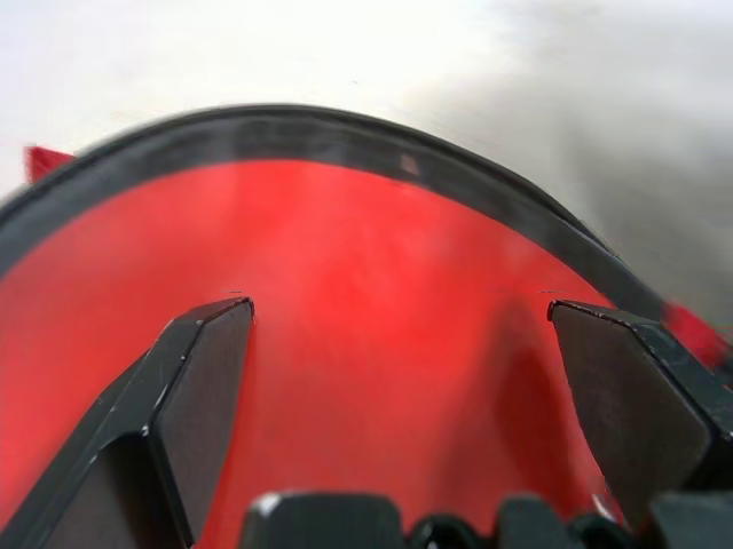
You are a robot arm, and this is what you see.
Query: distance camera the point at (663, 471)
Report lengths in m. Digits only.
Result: 0.066
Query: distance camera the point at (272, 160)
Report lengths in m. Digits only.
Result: 0.135
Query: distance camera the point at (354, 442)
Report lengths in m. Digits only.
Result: 0.095
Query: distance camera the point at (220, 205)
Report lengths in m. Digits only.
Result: 0.125
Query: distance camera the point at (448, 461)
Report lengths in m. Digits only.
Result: 0.094
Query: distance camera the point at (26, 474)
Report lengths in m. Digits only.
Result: 0.082
